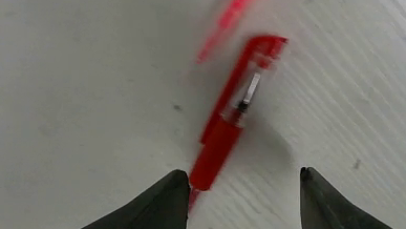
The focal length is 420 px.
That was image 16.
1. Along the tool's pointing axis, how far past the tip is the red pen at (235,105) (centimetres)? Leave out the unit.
2.2
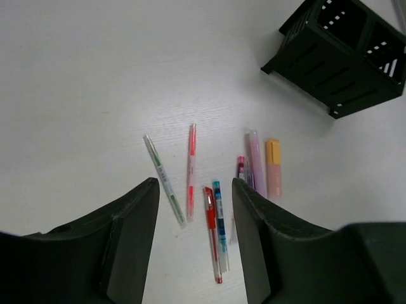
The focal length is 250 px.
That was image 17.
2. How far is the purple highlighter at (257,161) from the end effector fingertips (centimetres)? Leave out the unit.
28.1
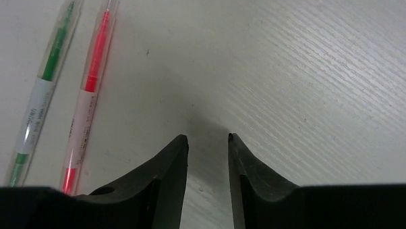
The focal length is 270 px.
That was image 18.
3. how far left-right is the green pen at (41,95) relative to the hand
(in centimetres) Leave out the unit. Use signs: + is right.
-9.9
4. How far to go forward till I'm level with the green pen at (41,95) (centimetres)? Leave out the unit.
2.5
